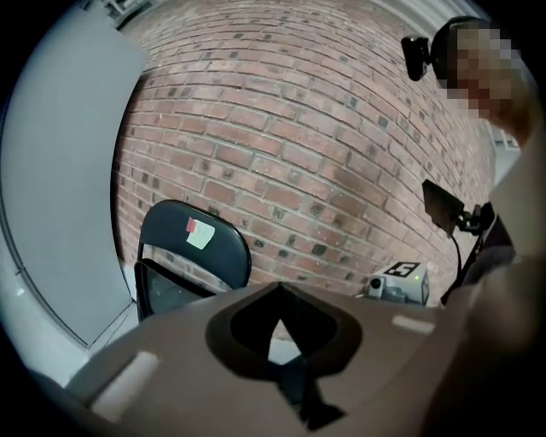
Find the distance between the spot at (235, 146) and the camera.

About 0.334m from the camera.

Find the distance between the chair seen at (192, 255) and the camera.

Approximately 0.373m.

The spot at (238, 232) — depth?

Its depth is about 0.382m.

The spot at (336, 239) is how far from the camera?

0.392m, roughly.

